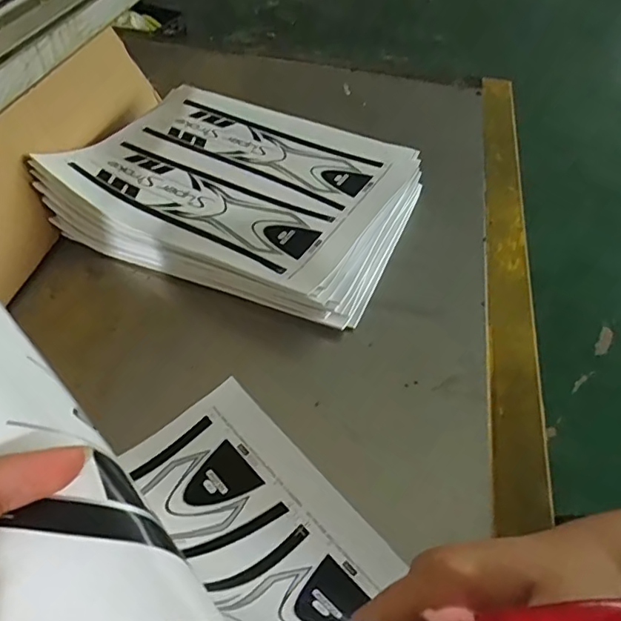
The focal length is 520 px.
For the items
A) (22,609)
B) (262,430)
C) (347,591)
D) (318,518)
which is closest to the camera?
(22,609)

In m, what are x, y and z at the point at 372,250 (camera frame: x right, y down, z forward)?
(0.061, -0.059, 0.513)

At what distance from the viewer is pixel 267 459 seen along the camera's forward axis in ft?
1.237

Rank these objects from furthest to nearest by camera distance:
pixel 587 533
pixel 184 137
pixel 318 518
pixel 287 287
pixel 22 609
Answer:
pixel 184 137, pixel 287 287, pixel 318 518, pixel 587 533, pixel 22 609

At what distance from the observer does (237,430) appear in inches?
15.44

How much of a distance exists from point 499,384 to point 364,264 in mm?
165

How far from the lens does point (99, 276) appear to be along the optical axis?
0.499 m

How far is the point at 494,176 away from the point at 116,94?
0.461m

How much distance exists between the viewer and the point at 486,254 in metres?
0.524

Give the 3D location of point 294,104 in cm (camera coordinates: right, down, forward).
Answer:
(-2.5, -32.4, 81.9)

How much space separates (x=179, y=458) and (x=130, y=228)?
0.752 feet

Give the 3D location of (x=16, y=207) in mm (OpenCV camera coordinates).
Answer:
(-281, -98, 498)

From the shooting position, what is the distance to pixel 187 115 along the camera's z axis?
2.040 ft

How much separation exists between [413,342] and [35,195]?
387 millimetres

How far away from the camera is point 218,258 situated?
0.459m

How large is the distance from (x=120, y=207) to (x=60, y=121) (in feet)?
0.449

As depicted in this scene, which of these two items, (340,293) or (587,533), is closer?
(587,533)

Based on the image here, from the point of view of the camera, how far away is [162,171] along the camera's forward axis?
1.812 feet

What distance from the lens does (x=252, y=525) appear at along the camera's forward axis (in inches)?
13.45

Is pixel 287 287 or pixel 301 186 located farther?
pixel 301 186

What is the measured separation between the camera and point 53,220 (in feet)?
1.693

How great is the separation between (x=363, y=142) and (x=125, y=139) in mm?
266

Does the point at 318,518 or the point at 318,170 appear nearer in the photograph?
the point at 318,518
